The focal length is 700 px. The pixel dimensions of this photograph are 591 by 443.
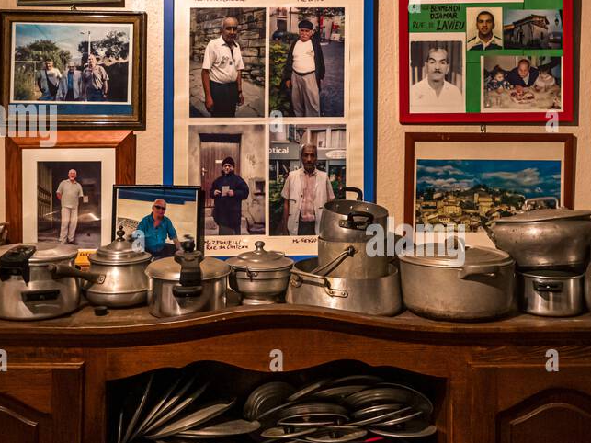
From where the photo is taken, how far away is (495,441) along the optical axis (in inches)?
64.0

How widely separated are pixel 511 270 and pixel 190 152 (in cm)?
114

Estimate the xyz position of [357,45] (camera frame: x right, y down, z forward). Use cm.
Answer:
(20, -56, 229)

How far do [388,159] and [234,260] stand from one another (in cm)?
64

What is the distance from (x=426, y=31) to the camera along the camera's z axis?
7.41ft

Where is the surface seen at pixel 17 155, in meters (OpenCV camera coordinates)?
(-0.86, -0.20, 2.44)

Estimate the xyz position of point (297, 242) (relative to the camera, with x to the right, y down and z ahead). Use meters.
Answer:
(0.01, 0.07, 2.31)

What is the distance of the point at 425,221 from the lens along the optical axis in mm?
2227

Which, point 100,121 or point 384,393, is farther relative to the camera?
point 100,121

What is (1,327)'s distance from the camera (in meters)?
1.82

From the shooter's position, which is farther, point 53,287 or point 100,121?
point 100,121

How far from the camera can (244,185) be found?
2340 mm

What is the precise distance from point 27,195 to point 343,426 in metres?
1.30

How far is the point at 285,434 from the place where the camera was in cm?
184

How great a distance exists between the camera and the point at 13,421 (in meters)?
1.82

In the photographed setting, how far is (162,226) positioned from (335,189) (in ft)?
1.81

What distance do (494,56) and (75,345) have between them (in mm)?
1487

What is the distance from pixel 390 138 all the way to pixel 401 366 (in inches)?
33.2

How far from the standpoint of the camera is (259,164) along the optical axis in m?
2.34

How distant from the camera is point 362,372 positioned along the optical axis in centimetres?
203

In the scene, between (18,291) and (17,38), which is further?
(17,38)
